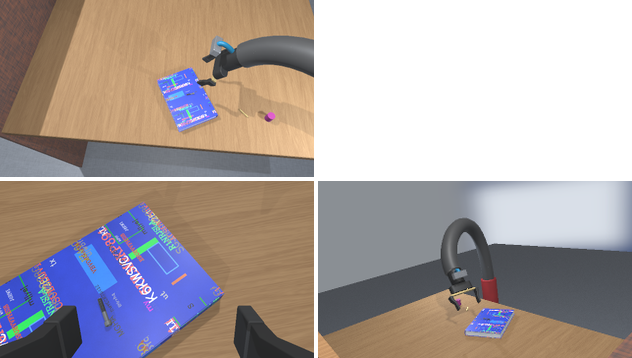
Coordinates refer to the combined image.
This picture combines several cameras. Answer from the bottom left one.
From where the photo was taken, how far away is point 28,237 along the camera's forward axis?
25.2 centimetres

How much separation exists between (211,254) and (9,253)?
0.760ft

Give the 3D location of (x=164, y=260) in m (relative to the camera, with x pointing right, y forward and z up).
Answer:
(0.008, 0.199, 0.009)

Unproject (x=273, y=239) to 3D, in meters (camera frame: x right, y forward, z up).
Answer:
(0.132, 0.217, 0.035)

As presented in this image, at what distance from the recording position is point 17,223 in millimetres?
262

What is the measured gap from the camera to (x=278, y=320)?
181mm

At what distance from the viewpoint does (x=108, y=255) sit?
0.680ft

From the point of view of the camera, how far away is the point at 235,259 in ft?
0.69

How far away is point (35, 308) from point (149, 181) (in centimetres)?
20.0

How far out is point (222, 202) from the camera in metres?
0.24

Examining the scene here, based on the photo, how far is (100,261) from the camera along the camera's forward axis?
0.674 ft

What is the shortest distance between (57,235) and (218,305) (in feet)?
0.66

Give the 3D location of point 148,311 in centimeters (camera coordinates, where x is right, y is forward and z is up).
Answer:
(-0.7, 17.9, -3.8)

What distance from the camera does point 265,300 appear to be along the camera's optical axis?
7.48 inches

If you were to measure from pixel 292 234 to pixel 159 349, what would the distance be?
0.19m

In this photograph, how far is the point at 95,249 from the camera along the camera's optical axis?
0.696ft
